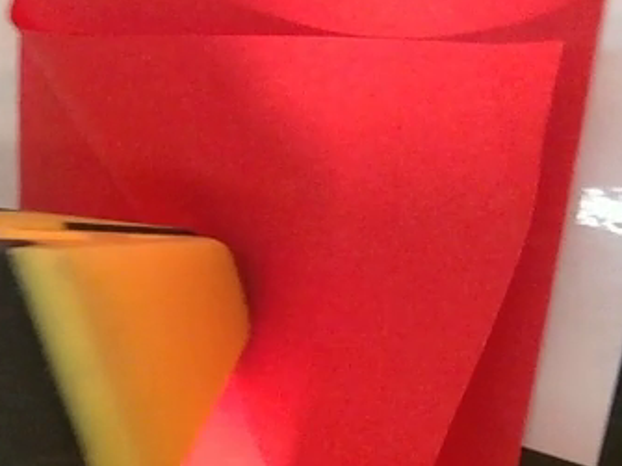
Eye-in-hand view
Input: How much farther from the viewer is the paper at (361, 179) than the point at (99, 361)? A rough figure will do.
Output: 1 inch
Input: Depth estimate for the point at (190, 240), please.
[A] 8 inches
[B] 4 inches
Output: [B]
Input: what depth is the point at (323, 240) at
[A] 6 inches
[B] 4 inches
Output: [B]
Input: Is the separation between the point at (164, 51) and the camera under 3 inches?
[A] No
[B] Yes
Output: [A]
Input: Can you tell how far the point at (606, 331) is from the camera?
[A] 6 inches
[B] 2 inches
[C] 3 inches
[D] 9 inches
Output: [C]
Input: Camera distance of the point at (518, 320)?
[A] 4 inches
[B] 36 inches
[C] 8 inches
[D] 17 inches
Output: [A]
Input: How far does the point at (331, 2) sit from the paper at (361, 179)?
[A] 1 inch
[B] 2 inches
Output: [A]
